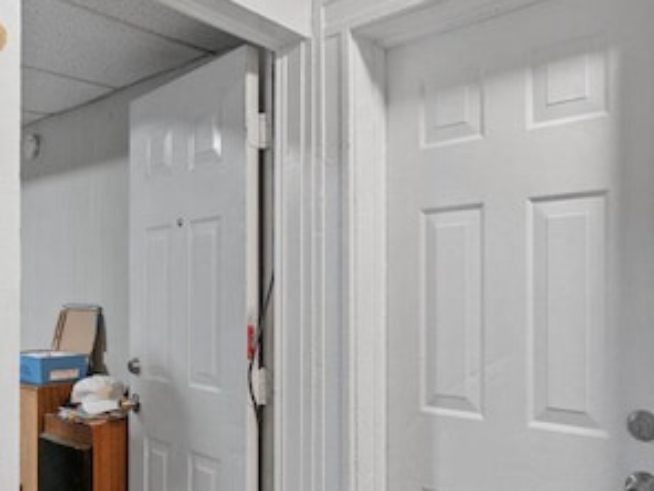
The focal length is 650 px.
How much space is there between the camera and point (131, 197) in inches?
94.8

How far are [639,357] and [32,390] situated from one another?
228cm

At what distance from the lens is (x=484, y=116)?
61.5 inches

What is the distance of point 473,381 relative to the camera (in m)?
1.52

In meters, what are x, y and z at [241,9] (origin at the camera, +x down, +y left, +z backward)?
(-0.54, 0.20, -1.60)

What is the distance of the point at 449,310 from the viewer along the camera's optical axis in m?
1.58

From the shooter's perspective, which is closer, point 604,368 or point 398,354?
point 604,368

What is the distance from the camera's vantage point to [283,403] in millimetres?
1727

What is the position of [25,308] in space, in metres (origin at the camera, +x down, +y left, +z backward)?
(0.34, 1.58, -3.47)

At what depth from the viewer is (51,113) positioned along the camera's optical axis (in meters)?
3.30

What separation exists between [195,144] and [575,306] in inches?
49.8

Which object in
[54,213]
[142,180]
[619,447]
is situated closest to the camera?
[619,447]

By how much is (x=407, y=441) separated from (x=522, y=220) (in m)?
0.63

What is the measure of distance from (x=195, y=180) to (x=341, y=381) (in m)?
0.84

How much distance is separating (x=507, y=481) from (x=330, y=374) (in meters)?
0.50

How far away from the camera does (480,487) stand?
148 cm

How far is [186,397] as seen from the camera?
6.73ft

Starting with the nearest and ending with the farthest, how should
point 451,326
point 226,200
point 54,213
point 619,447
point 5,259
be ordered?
1. point 5,259
2. point 619,447
3. point 451,326
4. point 226,200
5. point 54,213

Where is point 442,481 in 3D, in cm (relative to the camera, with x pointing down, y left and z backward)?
(59, -29, -155)

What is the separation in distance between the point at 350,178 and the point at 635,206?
668 mm

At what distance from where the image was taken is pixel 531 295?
1.45 meters

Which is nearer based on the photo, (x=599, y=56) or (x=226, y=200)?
(x=599, y=56)
